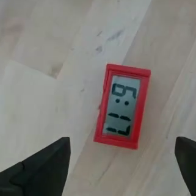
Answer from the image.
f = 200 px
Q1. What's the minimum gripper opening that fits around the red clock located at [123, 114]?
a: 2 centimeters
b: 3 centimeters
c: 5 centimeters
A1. b

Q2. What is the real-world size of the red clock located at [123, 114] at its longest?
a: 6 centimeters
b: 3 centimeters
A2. a

